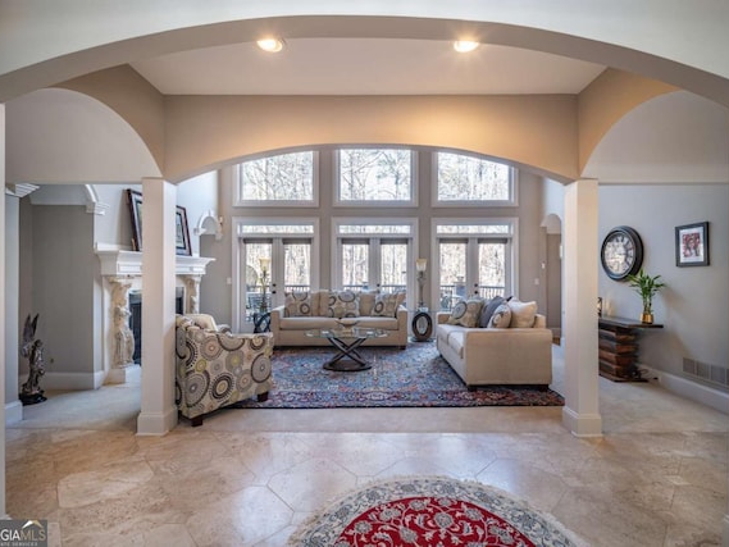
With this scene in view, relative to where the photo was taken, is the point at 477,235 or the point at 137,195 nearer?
the point at 137,195

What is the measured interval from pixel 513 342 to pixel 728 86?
8.95 ft

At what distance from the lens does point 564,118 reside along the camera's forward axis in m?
2.66

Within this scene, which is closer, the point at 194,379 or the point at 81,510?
the point at 81,510

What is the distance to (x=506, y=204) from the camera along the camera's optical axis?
7037 millimetres

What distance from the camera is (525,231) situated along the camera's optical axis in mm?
7025

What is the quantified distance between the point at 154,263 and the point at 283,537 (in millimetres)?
2088

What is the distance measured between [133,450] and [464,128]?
333cm

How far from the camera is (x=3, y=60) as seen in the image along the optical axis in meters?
1.46

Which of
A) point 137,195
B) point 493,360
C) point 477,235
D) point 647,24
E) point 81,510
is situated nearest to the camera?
point 647,24

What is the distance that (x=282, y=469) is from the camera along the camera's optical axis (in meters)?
2.28

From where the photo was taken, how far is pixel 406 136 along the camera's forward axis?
2.70m

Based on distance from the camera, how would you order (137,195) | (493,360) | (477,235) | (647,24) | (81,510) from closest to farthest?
(647,24) → (81,510) → (493,360) → (137,195) → (477,235)

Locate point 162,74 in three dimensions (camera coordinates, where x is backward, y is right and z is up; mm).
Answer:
(-2532, -1405, 1383)

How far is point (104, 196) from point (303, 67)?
3104mm

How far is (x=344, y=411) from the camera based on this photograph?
321 centimetres

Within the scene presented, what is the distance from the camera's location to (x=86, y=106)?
237cm

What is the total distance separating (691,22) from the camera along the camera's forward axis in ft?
4.54

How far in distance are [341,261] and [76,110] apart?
16.7 ft

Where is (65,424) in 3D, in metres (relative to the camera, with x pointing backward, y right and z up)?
(-3.02, -2.45, -1.24)

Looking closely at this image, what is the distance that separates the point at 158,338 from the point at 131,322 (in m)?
2.63

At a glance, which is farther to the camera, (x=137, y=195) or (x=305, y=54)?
(x=137, y=195)

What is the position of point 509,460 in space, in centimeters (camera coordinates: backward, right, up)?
(-234, 96, -124)
